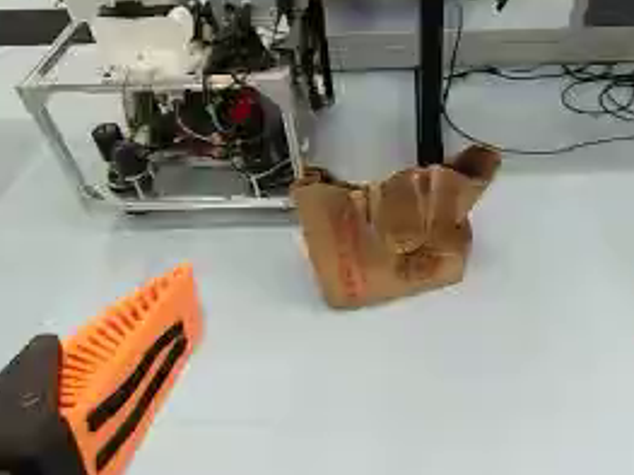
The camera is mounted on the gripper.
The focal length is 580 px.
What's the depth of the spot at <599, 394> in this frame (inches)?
39.8
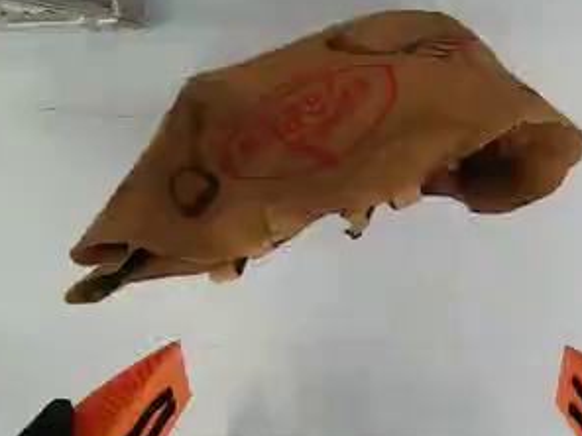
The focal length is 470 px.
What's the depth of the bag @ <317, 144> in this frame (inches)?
16.5
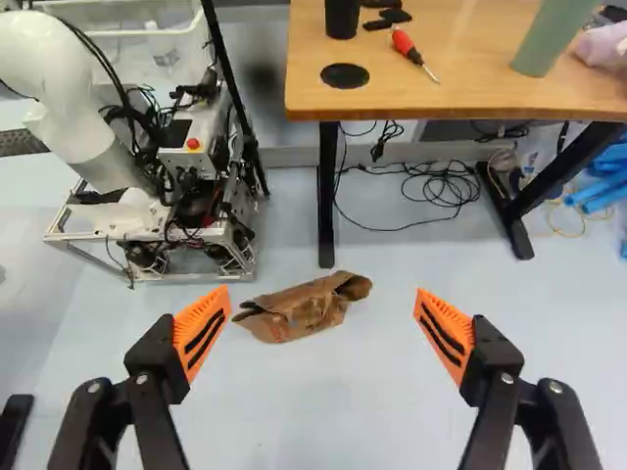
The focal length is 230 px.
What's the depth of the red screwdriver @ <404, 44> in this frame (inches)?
18.8
